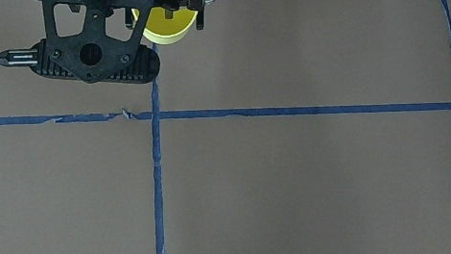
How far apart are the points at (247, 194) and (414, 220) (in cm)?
20.3
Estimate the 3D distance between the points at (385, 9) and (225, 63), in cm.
23.8
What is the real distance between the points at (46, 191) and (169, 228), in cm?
15.3
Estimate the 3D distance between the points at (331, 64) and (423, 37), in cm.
13.5
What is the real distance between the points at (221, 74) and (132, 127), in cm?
13.3
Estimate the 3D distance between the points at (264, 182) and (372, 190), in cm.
13.3
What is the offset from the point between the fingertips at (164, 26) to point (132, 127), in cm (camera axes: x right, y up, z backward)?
-4.8, -12.3, -15.6
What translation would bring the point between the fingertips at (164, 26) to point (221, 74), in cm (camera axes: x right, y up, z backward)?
6.3, -5.9, -19.2
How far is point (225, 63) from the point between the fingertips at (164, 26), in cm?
21.8
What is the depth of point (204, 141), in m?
0.82
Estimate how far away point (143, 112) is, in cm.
83.6
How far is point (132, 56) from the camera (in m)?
0.44
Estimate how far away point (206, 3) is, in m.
0.66
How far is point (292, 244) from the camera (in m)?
0.78
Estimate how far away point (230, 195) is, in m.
0.79
